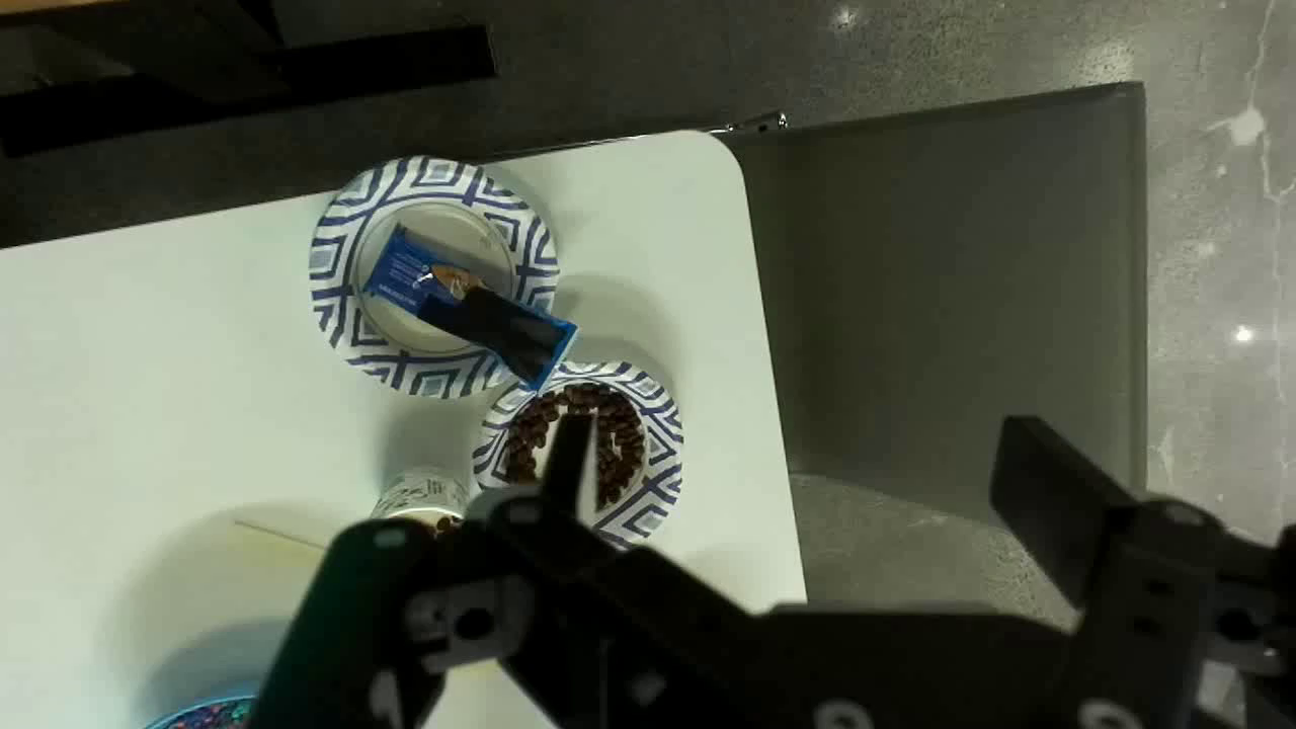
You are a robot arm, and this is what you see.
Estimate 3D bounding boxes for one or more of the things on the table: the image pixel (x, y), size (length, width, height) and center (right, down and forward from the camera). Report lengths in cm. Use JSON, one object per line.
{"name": "patterned paper plate", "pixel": [503, 232], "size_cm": [14.6, 14.1, 2.0], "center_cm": [-14.0, -5.6, 48.1]}

